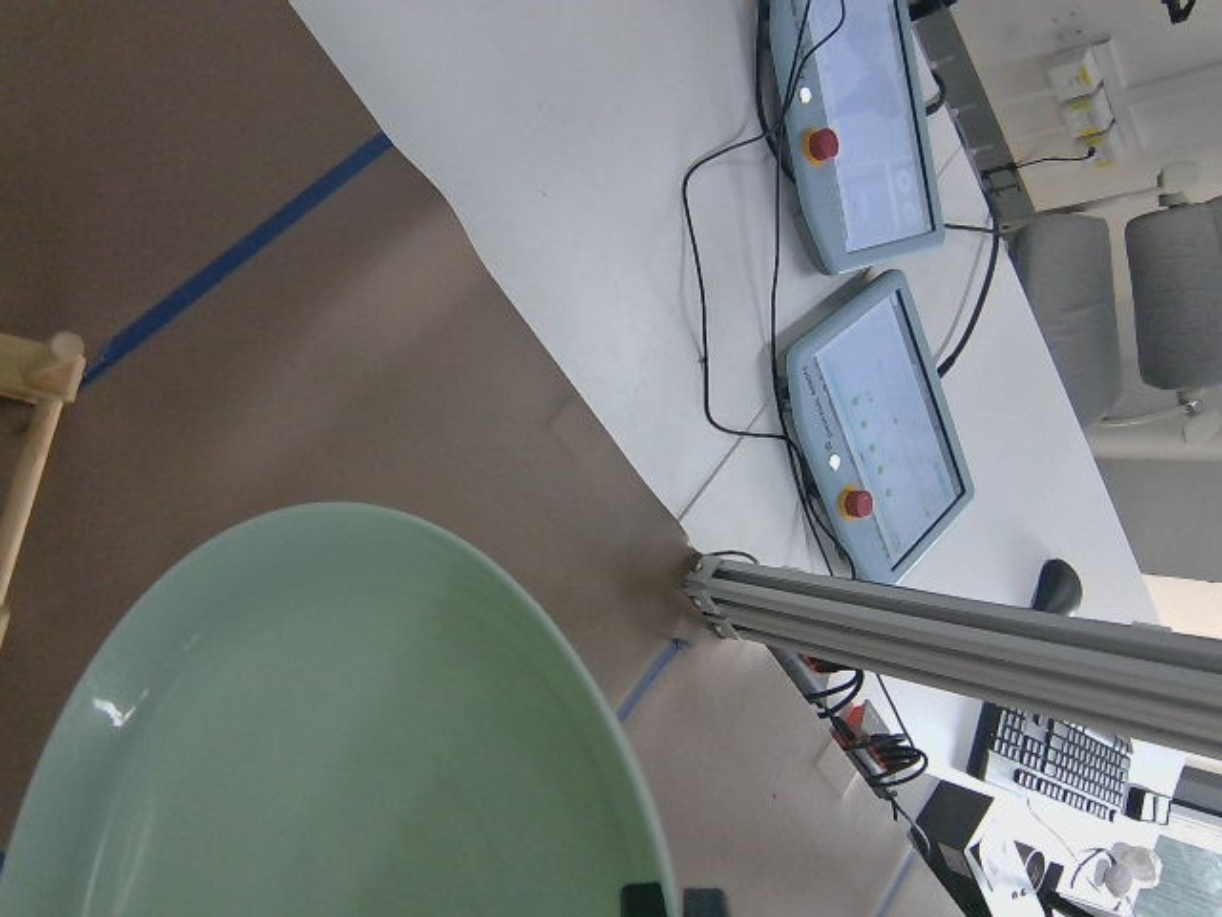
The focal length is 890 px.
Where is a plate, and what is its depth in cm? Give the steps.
Pixel: (342, 726)
Edge pixels: (63, 709), (610, 709)
Size in pixels = 610 - 63 = 547 px
True size ≈ 13.2 cm
Depth = focal length * true size / size in pixels = 890 * 13.2 / 547 = 21.5 cm
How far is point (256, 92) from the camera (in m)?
0.476
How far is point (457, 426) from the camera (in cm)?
55.7
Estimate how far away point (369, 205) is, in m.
0.516
